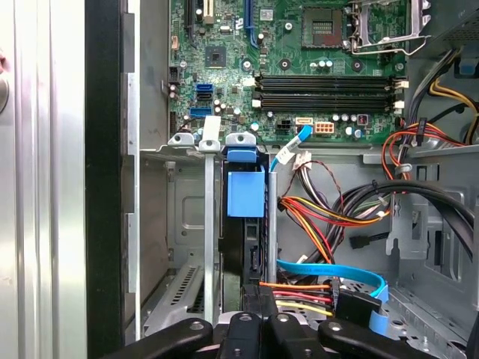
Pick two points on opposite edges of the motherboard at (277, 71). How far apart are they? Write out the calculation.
Actual span ≈ 24.4 cm
Edge pixels: (169, 71), (405, 71)
Apparent span = 405 - 169 = 236 px
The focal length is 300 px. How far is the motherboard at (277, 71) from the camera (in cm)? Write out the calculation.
Depth = focal length · actual span / apparent span = 300 · 24.4 / 236 = 31.0 cm
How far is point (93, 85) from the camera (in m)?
0.154
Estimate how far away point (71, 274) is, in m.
0.337
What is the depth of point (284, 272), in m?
0.260
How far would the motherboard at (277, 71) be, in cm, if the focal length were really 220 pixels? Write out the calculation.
Depth = focal length · actual span / apparent span = 220 · 24.4 / 236 = 22.7 cm
